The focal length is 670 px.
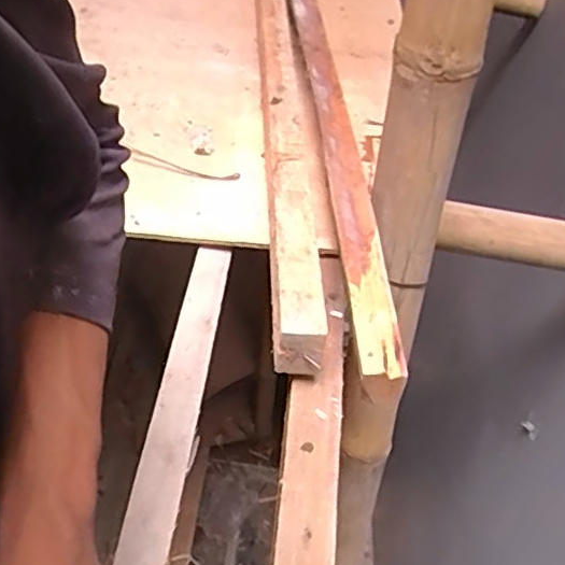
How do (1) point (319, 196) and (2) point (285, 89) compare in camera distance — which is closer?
(1) point (319, 196)

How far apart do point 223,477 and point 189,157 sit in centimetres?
220.4

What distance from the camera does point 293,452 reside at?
531mm

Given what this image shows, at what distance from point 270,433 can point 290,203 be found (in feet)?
7.394

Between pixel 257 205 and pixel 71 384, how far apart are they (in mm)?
458

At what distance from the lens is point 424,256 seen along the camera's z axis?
2.208 ft

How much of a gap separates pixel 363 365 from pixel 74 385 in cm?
31.0

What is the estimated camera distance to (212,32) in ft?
3.144

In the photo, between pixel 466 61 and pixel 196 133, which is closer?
pixel 466 61

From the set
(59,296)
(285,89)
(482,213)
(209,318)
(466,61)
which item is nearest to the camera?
(59,296)

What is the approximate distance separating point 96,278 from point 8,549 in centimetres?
11.0

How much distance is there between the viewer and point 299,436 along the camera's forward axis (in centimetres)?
54.2

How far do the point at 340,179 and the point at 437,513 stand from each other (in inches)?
46.33

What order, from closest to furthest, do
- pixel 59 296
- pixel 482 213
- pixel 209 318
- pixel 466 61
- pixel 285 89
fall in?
pixel 59 296
pixel 466 61
pixel 209 318
pixel 285 89
pixel 482 213

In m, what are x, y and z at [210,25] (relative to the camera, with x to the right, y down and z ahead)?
(-0.108, -0.387, 0.977)

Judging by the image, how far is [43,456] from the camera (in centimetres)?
24.3

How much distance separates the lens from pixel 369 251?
1.959ft

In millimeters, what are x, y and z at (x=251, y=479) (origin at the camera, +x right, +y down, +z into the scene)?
(-130, 804, 2768)

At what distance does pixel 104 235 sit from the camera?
0.976ft

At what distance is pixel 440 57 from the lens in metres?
0.534

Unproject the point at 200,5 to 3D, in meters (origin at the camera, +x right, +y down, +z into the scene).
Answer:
(-0.127, -0.432, 1.013)

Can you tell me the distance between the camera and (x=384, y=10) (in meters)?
1.079

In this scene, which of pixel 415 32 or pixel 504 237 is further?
pixel 504 237
